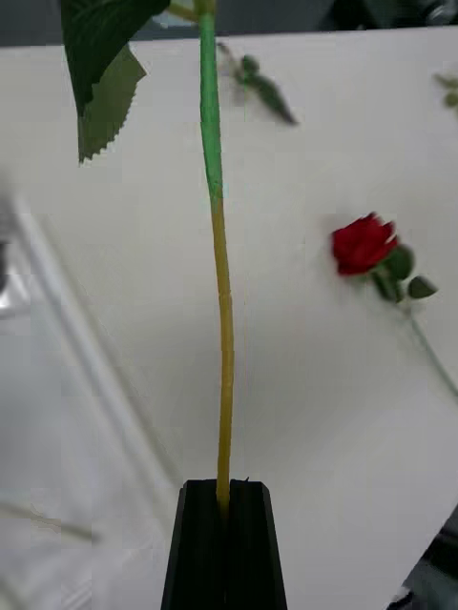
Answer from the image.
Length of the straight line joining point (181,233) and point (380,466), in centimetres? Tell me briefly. The segment joining point (181,233) and point (380,466) has a length of 36.0 cm.
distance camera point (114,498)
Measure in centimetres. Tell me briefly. Point (114,498) is at a depth of 31.0 cm.
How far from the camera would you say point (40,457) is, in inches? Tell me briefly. The distance from the camera to point (40,457) is 11.7 in.
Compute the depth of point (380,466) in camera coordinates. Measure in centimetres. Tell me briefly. The depth of point (380,466) is 44.0 cm.
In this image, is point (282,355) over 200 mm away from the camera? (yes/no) yes
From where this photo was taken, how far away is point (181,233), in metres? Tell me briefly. Seen from the camera, point (181,233) lies at a depth of 0.427 m.
